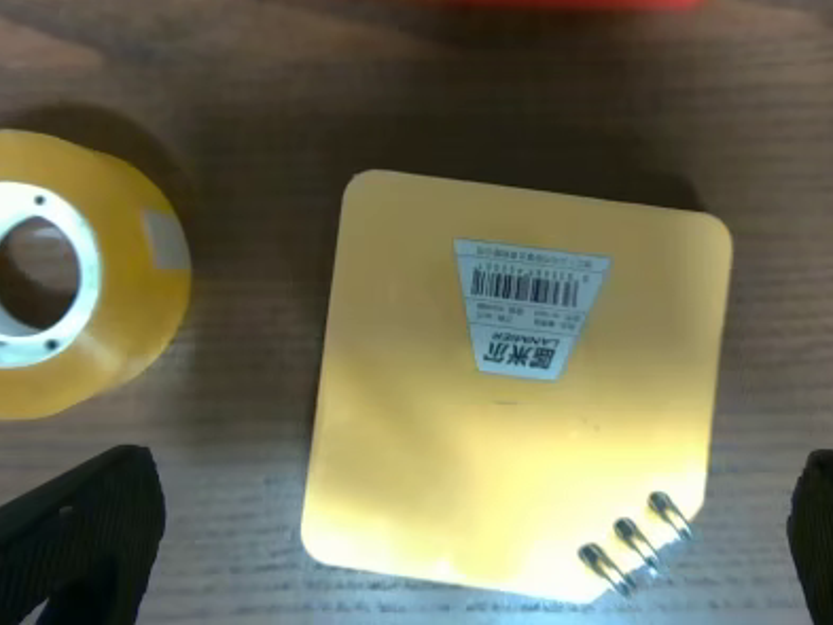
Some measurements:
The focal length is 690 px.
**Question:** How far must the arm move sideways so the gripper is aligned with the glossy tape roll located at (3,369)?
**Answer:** Left 8.8 cm.

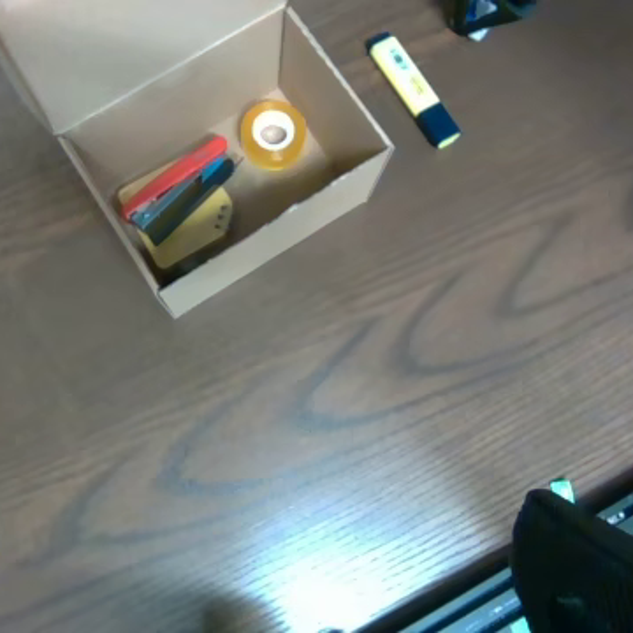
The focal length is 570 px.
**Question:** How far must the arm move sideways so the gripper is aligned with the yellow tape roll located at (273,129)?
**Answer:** Right 2.4 cm.

